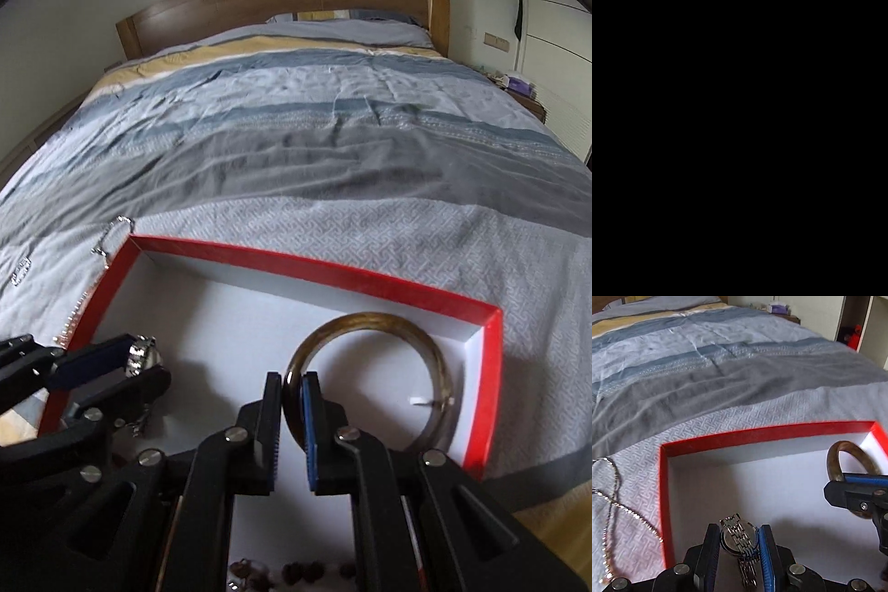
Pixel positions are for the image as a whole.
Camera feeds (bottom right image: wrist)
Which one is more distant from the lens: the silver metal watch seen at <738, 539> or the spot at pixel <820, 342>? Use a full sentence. Given the silver metal watch seen at <738, 539> and the spot at pixel <820, 342>, the farther one from the lens is the spot at pixel <820, 342>.
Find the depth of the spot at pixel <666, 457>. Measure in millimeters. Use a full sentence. The camera sees the spot at pixel <666, 457> at a depth of 143 mm.
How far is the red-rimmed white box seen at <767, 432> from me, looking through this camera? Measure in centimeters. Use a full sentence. Along the camera's viewing axis, the red-rimmed white box seen at <767, 432> is 16.0 cm out.
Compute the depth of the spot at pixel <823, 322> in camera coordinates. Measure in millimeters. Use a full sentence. In camera coordinates, the spot at pixel <823, 322> has a depth of 1225 mm.
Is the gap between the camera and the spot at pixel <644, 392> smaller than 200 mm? No.
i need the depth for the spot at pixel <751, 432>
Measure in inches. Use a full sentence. Along the camera's viewing axis, the spot at pixel <751, 432> is 6.2 in out.
